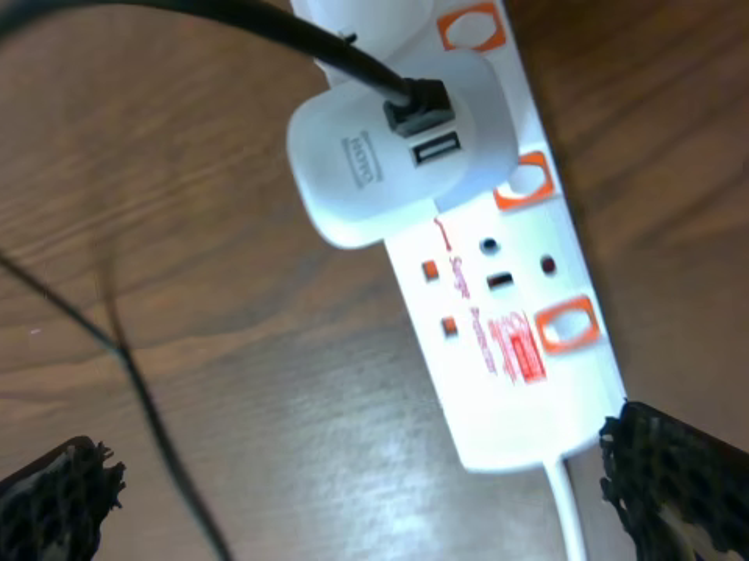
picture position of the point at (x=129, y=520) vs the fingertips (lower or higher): lower
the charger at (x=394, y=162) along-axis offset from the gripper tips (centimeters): 8
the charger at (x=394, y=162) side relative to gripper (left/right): right
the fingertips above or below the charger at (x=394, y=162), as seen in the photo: below
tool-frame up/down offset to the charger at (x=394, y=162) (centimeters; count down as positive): -4
